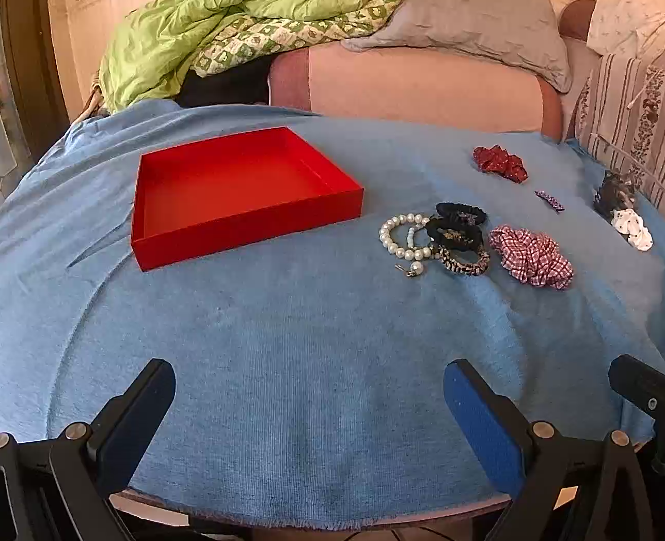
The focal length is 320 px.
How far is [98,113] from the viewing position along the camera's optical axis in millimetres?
639

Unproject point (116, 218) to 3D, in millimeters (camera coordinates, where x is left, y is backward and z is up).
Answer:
(264, -323, 64)

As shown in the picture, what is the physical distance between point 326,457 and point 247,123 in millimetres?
618

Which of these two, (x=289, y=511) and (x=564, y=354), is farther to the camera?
(x=564, y=354)

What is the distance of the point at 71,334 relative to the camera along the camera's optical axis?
198mm

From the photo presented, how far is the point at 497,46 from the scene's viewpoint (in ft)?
1.91

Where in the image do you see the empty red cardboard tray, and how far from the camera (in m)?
[230,191], 0.370 m

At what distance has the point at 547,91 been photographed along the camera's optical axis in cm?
63.7

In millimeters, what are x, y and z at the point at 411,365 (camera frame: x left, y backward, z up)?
(-55, -208, -65)

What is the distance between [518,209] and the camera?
38.4 cm

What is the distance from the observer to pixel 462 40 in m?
0.58

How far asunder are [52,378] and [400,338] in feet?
0.91

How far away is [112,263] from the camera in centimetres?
26.4

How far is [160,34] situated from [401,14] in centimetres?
58.9

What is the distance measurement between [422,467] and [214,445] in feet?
0.41

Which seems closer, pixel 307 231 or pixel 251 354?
pixel 251 354

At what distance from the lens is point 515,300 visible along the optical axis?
251mm

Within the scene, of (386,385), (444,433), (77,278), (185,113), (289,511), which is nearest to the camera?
(289,511)
